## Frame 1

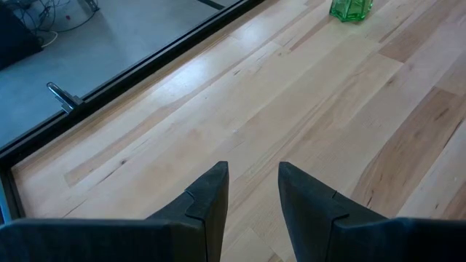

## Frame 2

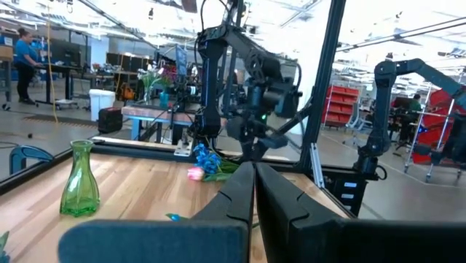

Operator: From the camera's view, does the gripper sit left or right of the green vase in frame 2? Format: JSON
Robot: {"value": "right"}
